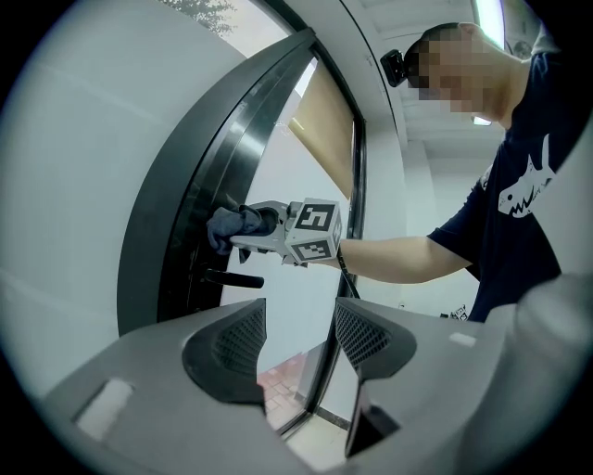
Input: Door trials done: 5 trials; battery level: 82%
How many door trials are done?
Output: 5 trials
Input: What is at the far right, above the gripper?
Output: It is a person in a dark T-shirt with a white print.
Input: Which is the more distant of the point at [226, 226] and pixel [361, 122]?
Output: pixel [361, 122]
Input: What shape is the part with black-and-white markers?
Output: It is roughly a cube, with flat faces.
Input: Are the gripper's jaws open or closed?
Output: The jaws at the bottom are open, with a gap between them.
